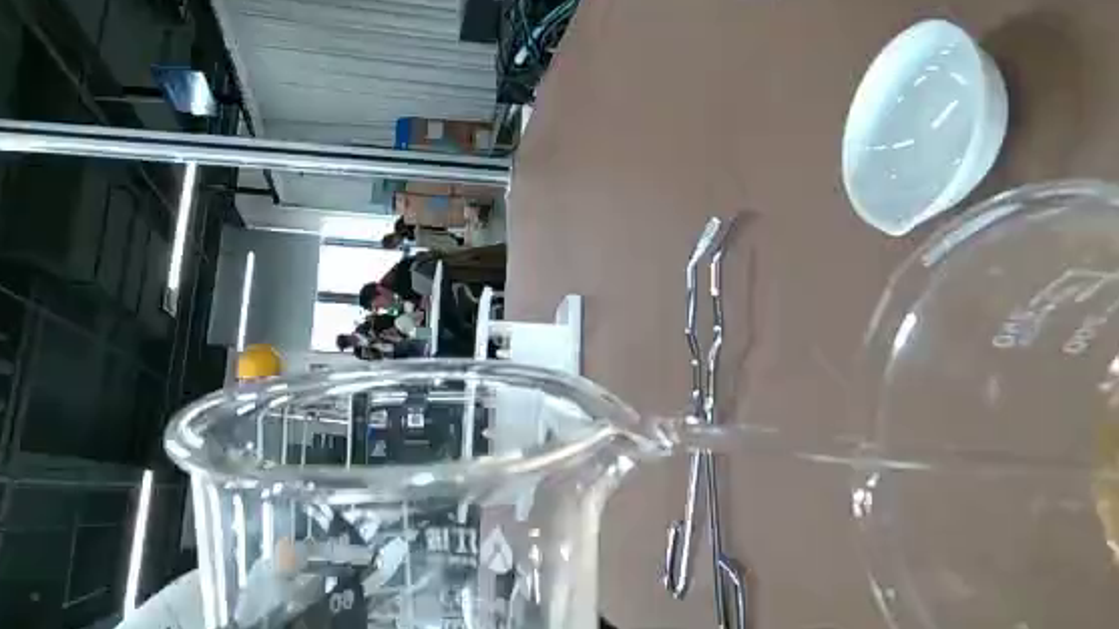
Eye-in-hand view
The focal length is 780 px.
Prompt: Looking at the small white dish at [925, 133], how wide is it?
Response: 6.4 centimetres.

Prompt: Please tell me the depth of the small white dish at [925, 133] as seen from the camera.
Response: 25.1 centimetres.

